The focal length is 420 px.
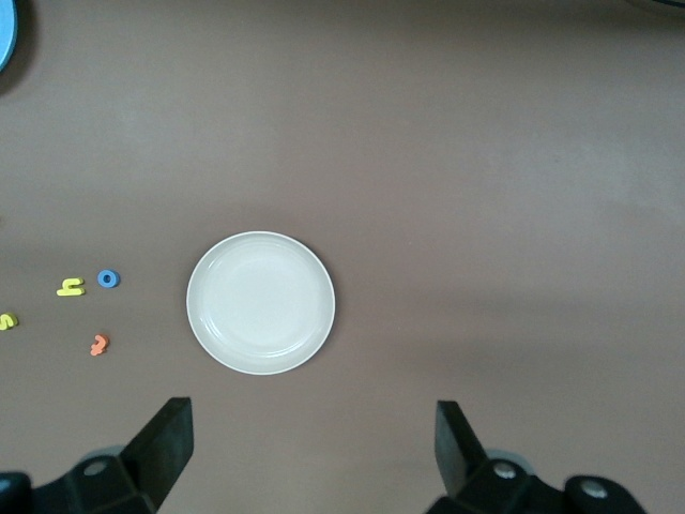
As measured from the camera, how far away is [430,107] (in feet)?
1.79

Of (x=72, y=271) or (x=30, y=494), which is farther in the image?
(x=72, y=271)

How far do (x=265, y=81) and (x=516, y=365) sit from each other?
524 millimetres

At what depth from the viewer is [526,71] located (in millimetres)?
539

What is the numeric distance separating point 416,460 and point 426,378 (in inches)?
5.16

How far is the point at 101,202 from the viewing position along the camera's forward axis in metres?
0.56

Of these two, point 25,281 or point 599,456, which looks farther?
point 599,456

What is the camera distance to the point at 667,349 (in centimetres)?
59.6

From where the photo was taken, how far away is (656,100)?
54.7 cm

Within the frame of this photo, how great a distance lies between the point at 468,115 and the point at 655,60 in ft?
0.84

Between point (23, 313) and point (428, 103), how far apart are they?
63.0 cm

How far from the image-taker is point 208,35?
0.53 metres

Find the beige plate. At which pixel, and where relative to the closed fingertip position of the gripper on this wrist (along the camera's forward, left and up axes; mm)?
[259,303], offset (410, 108, -3)

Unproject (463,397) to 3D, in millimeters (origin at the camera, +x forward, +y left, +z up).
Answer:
(603, -173, -203)

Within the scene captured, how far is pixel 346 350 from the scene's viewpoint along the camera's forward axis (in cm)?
59.0

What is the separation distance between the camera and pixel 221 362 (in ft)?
1.87

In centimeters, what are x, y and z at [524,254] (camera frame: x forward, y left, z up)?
(57.4, -25.0, 0.6)

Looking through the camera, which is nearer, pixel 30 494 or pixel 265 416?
pixel 30 494
